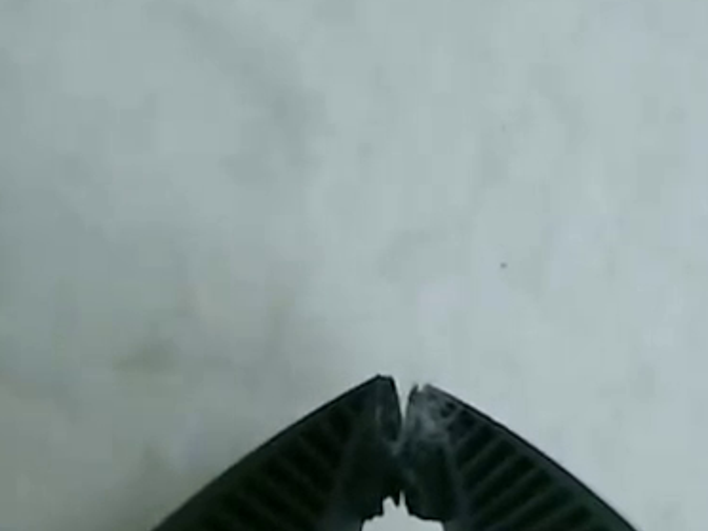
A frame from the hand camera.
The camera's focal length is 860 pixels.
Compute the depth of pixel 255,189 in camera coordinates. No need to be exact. 6 inches.
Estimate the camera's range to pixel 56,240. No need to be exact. 6 inches.
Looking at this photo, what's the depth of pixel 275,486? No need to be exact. 4 inches.
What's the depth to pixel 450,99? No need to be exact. 6 inches.
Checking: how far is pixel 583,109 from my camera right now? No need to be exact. 7 inches.
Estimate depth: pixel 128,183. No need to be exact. 6 inches.
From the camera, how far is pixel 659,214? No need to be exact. 6 inches.
